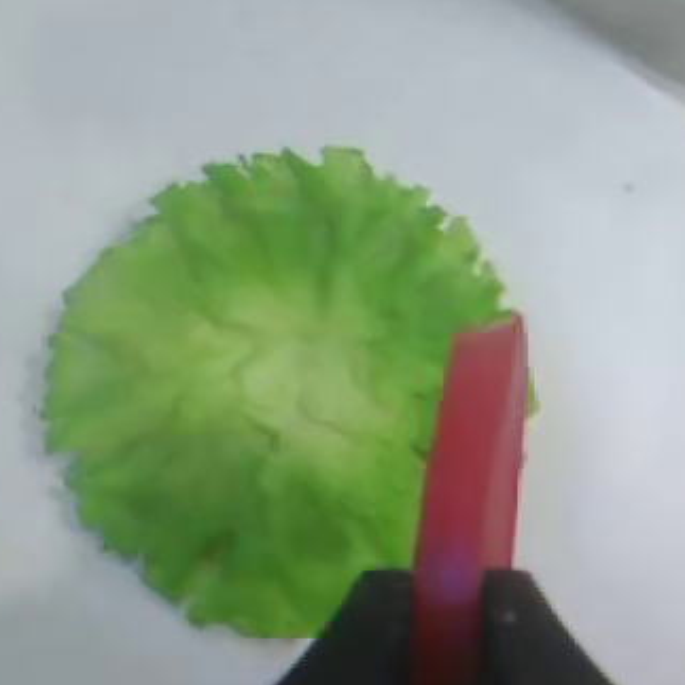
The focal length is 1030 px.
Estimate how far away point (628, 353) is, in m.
0.275
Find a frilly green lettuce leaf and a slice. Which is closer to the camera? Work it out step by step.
Frilly green lettuce leaf: at (261, 440), depth ≈ 24.9 cm
Slice: at (469, 493), depth ≈ 11.5 cm
Depths: 11.5 < 24.9
Closer to the camera: slice
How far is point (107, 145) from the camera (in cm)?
27.3
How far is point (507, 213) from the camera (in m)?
0.277
